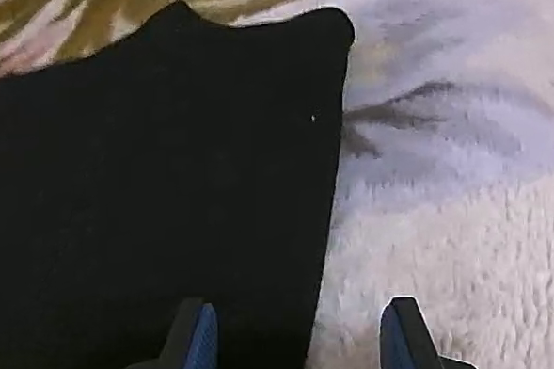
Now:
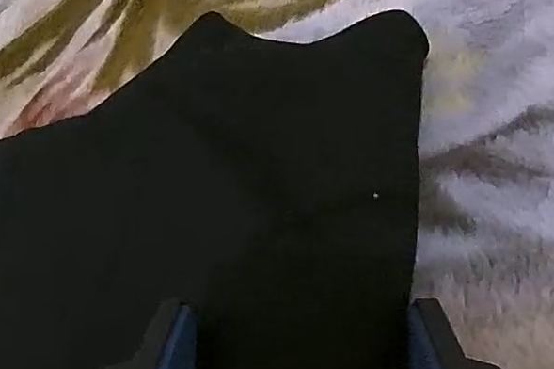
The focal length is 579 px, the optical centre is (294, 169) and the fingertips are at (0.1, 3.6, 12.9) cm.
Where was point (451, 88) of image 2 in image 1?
[369, 66]
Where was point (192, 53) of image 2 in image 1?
[163, 28]
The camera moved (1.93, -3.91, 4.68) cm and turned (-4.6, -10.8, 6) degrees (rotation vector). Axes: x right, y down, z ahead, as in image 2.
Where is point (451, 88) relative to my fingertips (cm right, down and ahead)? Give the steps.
In image 1: (369, 66)
Lens distortion: small
Corrected for the turn = (369, 66) rotated by (4.6, 10.8, -6) degrees = (472, -2)
Shift in y = -2 − 88 = -90 px
Pixels from centre = -2 − 169 = -171 px
Depth = (focal length × move down − pixels from centre × move ahead) ÷ shift = (579 × (-3.91) − (-171) × 4.68) ÷ (-90) = (-2263.89 − (-800.28)) ÷ (-90) = -1463.61 ÷ (-90) = 16.3 cm
Right of the camera ≈ 4.5 cm
Down from the camera ≈ -2.4 cm
From the fingertips = (right, down, depth) − fingertips = (4.5, -2.4, 16.3) − (0.1, 3.6, 12.9) = (4.4, -6.0, 3.4) cm
Would the fingertips close on that exact spot? no
